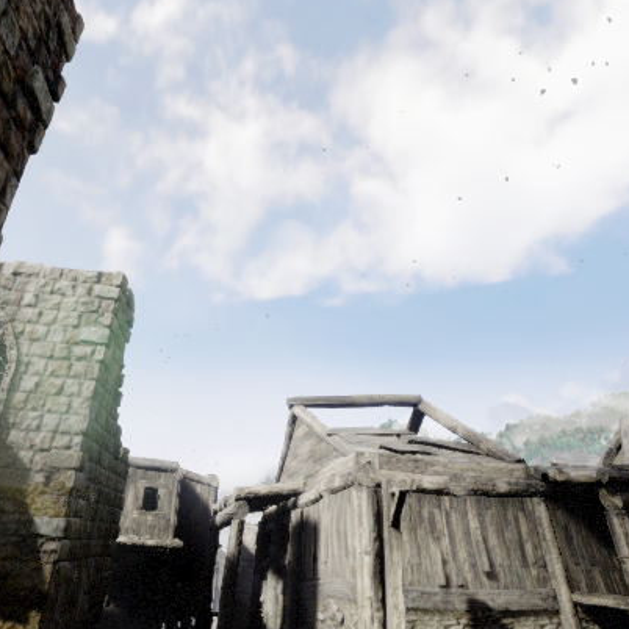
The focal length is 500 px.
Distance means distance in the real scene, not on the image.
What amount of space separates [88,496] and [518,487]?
10998 millimetres

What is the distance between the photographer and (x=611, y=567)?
14.4 meters

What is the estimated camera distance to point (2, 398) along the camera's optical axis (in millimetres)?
10801

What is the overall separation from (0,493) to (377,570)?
840 cm

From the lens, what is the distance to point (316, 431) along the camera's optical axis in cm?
1630

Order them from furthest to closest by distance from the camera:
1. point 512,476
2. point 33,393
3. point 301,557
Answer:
point 301,557
point 512,476
point 33,393

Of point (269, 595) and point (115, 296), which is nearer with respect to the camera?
point (115, 296)

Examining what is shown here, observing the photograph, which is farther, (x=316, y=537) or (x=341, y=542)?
(x=316, y=537)

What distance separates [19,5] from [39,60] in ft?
2.33

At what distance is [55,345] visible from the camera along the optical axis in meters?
11.5

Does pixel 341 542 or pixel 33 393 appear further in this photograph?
pixel 341 542

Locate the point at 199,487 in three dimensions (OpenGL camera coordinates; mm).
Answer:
(-5703, -8250, -24470)

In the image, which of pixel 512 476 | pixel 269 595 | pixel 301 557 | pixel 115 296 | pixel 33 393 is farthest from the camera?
pixel 269 595

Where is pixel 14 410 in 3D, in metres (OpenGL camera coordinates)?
(-6.84, -2.18, -10.79)

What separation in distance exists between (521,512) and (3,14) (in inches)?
601

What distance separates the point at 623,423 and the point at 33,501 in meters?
21.8

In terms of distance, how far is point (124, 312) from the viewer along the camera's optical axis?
13.2m

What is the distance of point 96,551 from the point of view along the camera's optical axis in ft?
43.2

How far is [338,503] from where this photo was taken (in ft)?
46.4

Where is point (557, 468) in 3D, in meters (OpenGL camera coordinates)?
(6.02, -3.81, -14.15)

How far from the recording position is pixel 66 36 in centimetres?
590

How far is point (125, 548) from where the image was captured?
2203cm

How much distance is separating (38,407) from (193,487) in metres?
14.8
